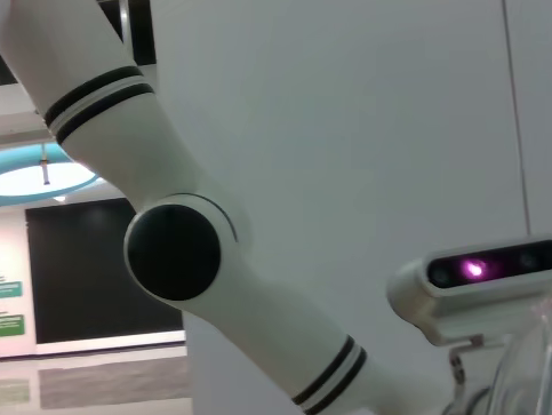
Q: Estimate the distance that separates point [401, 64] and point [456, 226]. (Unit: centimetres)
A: 17.9 cm
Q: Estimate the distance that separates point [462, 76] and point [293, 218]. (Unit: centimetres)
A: 23.1 cm
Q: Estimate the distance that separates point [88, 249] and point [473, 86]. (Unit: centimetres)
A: 534.6 cm
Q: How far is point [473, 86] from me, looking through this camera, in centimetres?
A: 70.7 cm
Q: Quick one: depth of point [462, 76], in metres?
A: 0.709 m
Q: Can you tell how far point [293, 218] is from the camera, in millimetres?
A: 751 mm
